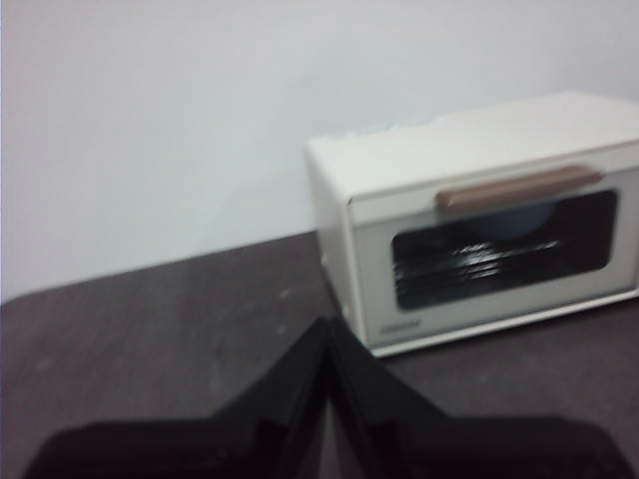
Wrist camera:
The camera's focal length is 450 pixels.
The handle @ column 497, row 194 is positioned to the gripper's right.
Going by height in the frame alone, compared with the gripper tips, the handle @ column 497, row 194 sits higher.
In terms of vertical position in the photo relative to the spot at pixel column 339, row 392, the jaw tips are further up.
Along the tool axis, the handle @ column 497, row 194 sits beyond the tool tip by 23.8 centimetres.
